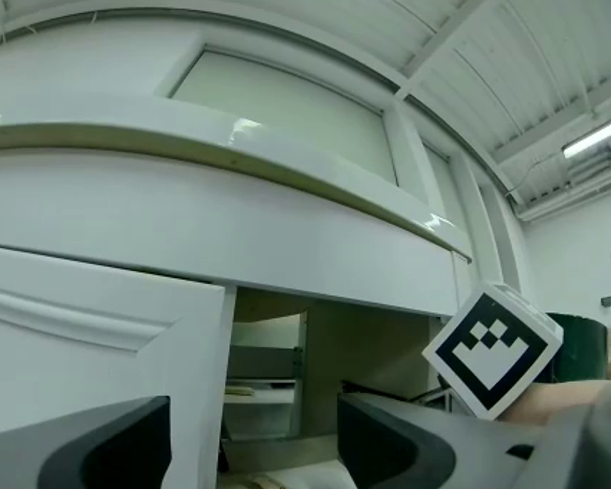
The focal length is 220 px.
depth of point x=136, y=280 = 10.6 centimetres
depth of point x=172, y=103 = 14.8 centimetres
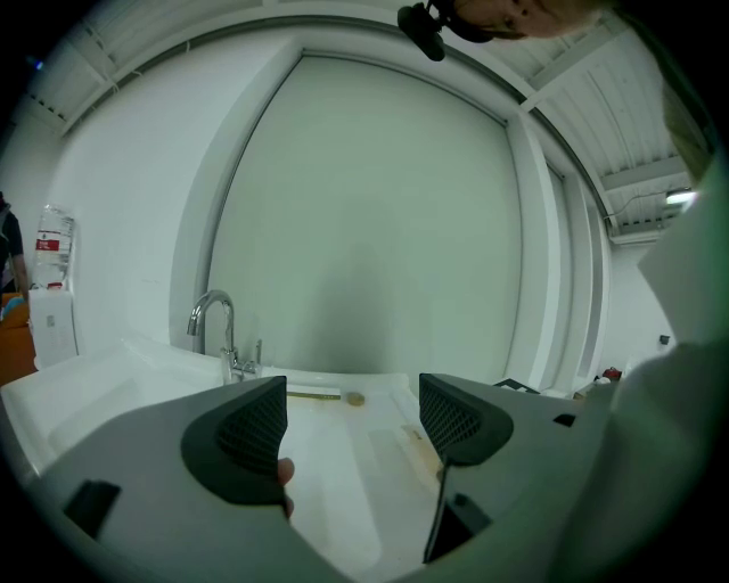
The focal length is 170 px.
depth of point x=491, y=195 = 73.0 centimetres
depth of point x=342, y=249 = 59.8 centimetres
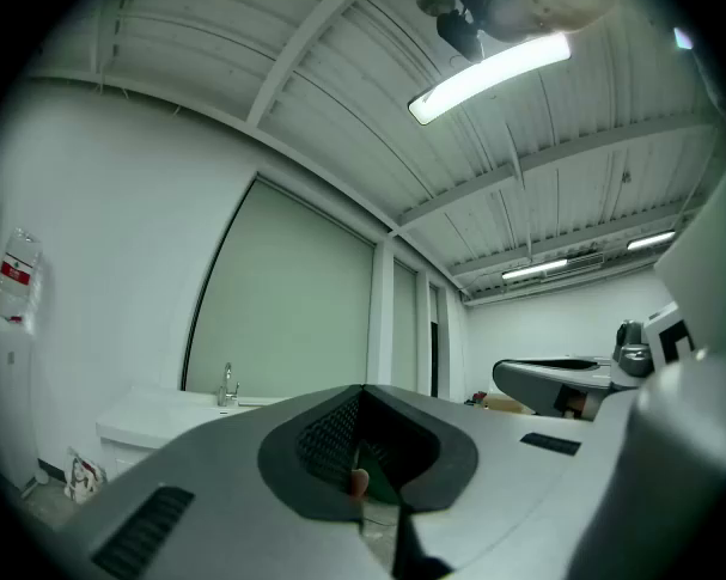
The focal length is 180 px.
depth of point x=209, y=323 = 94.6 centimetres
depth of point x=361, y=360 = 176.6 centimetres
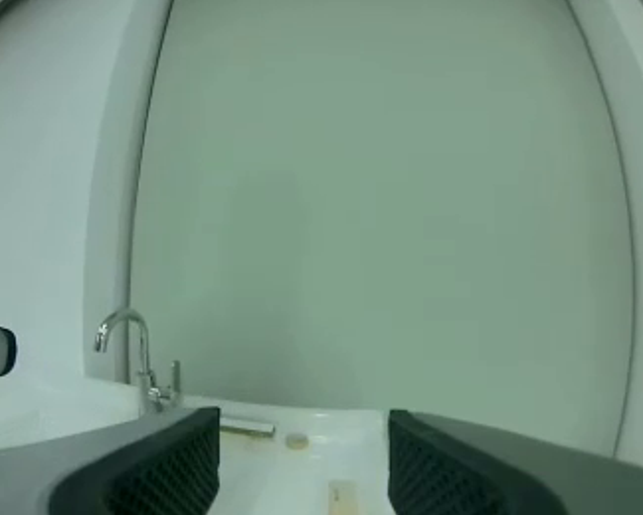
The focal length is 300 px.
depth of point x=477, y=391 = 68.6 centimetres
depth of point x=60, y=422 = 49.8 centimetres
